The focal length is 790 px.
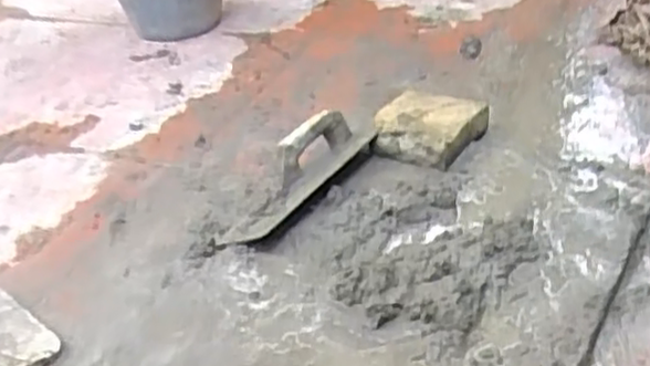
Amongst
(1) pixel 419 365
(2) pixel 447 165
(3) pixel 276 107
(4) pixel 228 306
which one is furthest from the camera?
(3) pixel 276 107

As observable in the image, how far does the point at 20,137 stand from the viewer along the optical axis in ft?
5.011

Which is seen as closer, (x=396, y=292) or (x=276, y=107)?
(x=396, y=292)

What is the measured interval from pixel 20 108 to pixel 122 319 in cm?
73.2

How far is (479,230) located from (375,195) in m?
0.196

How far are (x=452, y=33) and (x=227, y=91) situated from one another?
0.506 m

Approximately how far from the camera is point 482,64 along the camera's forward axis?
153.0 cm

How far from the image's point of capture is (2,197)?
53.68 inches

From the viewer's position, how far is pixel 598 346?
0.880 m

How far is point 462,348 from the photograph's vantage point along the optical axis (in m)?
0.897

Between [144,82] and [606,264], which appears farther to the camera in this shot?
[144,82]

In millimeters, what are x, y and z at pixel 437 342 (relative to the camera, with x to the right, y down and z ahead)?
(129, 183, 909)

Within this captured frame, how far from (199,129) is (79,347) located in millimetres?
514

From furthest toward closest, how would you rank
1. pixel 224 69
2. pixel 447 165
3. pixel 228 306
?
pixel 224 69, pixel 447 165, pixel 228 306

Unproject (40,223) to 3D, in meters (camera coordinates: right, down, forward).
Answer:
(-0.431, 0.060, 1.281)

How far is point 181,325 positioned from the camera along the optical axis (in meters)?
1.009

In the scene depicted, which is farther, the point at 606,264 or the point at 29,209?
the point at 29,209

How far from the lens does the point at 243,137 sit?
1.410m

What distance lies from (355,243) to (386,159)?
0.715 ft

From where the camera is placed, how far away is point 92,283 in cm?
115.6

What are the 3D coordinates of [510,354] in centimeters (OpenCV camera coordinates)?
(20.9, 19.3, 88.2)

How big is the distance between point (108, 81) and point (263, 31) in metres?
0.354

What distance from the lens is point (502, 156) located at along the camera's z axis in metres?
1.221
